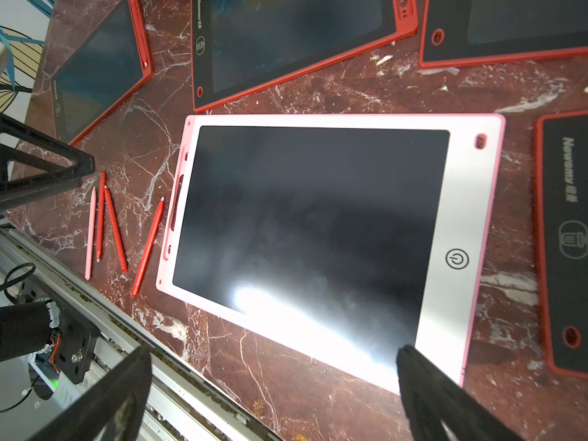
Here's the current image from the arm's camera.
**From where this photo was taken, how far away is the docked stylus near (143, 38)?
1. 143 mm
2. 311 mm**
2. 311 mm

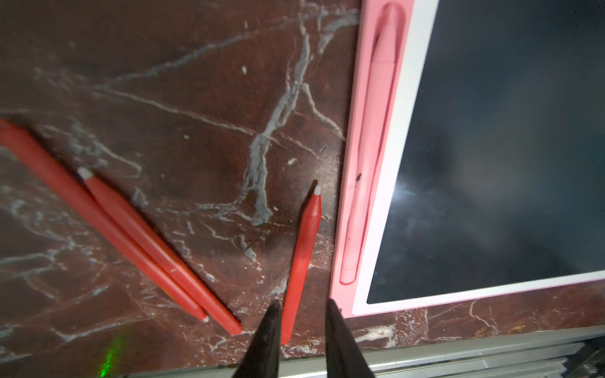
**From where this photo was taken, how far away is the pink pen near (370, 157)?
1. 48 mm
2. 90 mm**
2. 90 mm

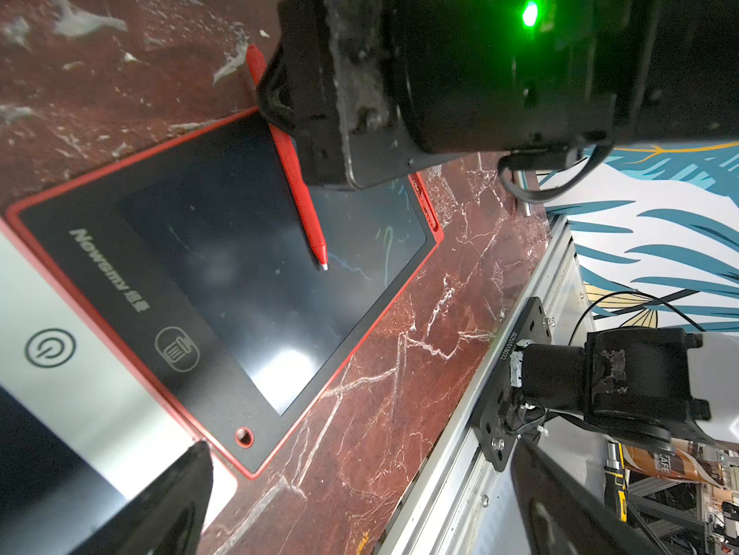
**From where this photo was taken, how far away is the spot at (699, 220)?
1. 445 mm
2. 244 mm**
1. 445 mm

